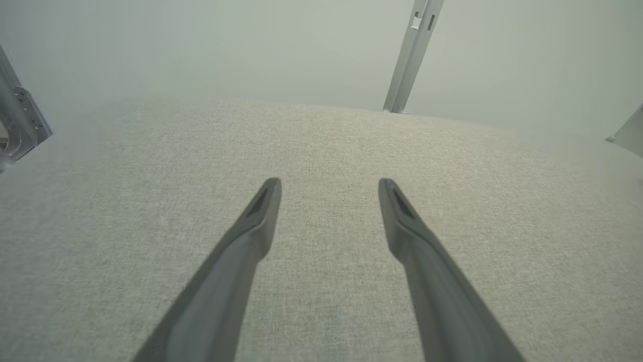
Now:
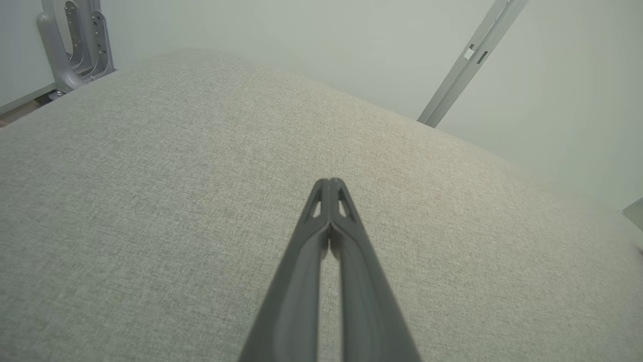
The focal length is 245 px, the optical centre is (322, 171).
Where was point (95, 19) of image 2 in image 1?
[19, 95]
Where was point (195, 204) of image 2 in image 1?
[92, 325]
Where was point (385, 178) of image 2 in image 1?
[342, 201]
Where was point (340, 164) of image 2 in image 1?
[285, 201]
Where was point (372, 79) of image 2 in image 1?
[325, 76]
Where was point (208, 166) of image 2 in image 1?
[111, 261]
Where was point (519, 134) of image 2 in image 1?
[490, 90]
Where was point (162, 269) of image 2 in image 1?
out of view
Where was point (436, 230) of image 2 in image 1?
hidden
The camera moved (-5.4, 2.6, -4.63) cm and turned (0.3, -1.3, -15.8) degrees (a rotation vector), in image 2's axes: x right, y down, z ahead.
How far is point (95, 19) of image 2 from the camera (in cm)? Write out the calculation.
In image 1: (19, 95)
Lens distortion: too large to triangulate
Depth by eye ≈ 63.6 cm
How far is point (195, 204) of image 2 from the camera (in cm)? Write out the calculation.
In image 1: (92, 325)
Lens distortion: too large to triangulate
Depth by eye ≈ 18.0 cm
